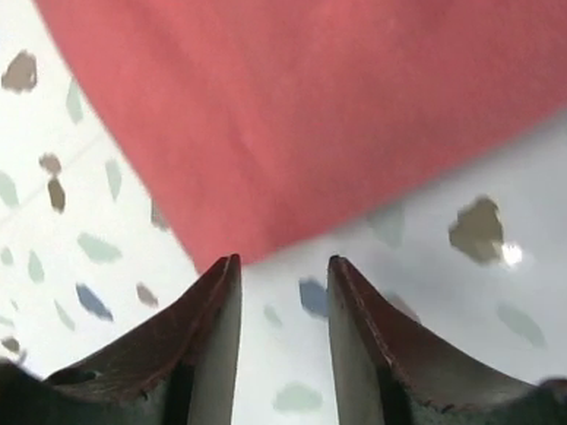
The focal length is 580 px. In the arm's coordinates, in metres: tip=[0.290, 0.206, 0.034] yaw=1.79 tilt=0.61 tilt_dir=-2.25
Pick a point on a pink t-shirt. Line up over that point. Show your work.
Pink t-shirt: pixel (364, 19)
Going straight down, the gripper lands at: (308, 241)
Gap right in the image ≈ 0.014 m
Gap up in the image ≈ 0.061 m
Image right, in the arm's axes = (cos(yaw), sin(yaw)) = (cos(1.79), sin(1.79)) = (-0.217, 0.976)
Image up, in the arm's axes = (-sin(yaw), cos(yaw)) = (-0.976, -0.217)
Move = gap right × image right + gap up × image up = 0.014 × (-0.217, 0.976) + 0.061 × (-0.976, -0.217) = (-0.063, 0.000) m
Target = tip + move = (0.290, 0.206) + (-0.063, 0.000) = (0.227, 0.206) m
Distance to move = √((-0.063)² + 0.000²) = 0.063 m
Already lined up (within 0.02 m)? 0.063 ≥ 0.02, so no
